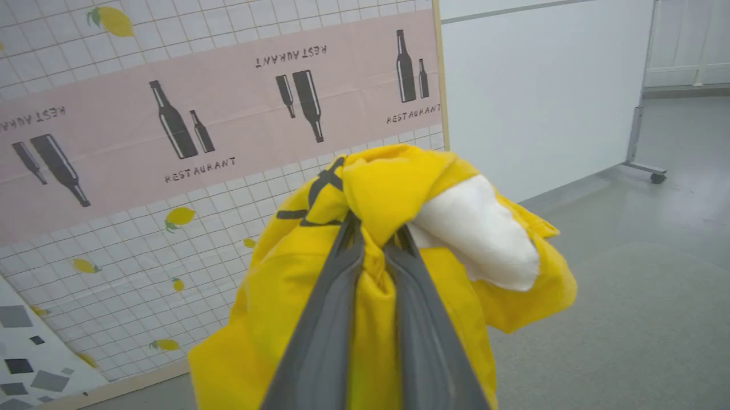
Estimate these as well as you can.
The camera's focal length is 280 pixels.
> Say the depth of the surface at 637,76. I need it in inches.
approximately 48.6 in
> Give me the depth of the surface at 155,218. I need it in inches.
approximately 27.6 in
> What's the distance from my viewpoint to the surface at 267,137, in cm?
approximately 70.7 cm
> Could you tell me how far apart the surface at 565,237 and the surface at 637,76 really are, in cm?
approximately 85.9 cm
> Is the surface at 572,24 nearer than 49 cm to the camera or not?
no
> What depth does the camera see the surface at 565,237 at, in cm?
approximately 114.2 cm
